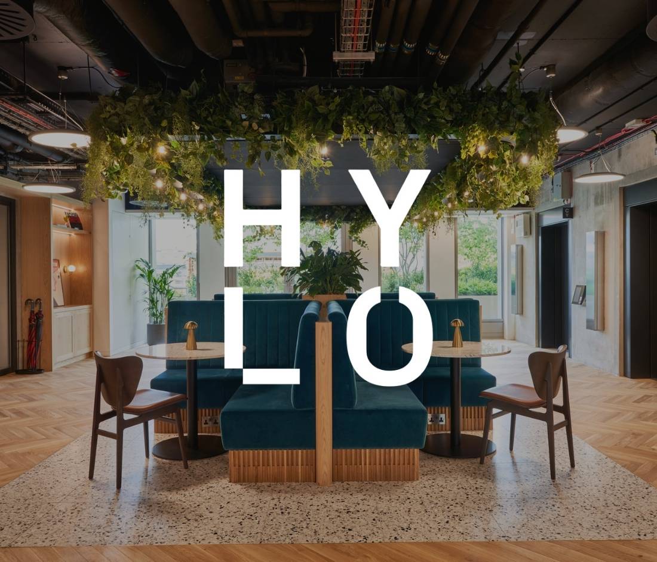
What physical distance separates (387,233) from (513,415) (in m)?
1.68

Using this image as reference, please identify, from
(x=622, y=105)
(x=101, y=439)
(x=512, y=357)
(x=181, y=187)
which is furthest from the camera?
(x=512, y=357)

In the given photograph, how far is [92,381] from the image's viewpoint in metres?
6.96

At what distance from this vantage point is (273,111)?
385cm

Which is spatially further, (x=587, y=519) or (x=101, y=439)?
(x=101, y=439)

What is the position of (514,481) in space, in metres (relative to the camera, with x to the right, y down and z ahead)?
(1.22, 1.32, 3.46)

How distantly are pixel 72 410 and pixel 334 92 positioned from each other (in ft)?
13.5

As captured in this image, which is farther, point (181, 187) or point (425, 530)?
point (181, 187)

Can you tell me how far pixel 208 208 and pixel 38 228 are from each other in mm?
2473

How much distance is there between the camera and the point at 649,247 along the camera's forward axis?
703cm

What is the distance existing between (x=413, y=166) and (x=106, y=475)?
358 centimetres

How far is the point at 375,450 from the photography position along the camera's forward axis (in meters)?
3.52

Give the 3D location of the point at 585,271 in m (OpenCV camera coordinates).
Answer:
(3.95, -0.14, 8.12)

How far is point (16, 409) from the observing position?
17.9ft

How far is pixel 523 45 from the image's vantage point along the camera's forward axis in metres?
4.61

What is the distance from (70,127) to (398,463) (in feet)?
17.3

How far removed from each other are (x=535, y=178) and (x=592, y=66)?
1.69 m

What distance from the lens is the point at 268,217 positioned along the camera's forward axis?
167 inches

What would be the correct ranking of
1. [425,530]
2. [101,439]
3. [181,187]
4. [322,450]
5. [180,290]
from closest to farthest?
1. [425,530]
2. [322,450]
3. [101,439]
4. [181,187]
5. [180,290]

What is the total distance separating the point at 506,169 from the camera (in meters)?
4.11

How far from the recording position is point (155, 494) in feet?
10.8

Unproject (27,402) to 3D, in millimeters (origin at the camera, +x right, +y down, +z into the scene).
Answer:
(-3288, 1326, 5770)

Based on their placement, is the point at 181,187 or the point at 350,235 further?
the point at 350,235
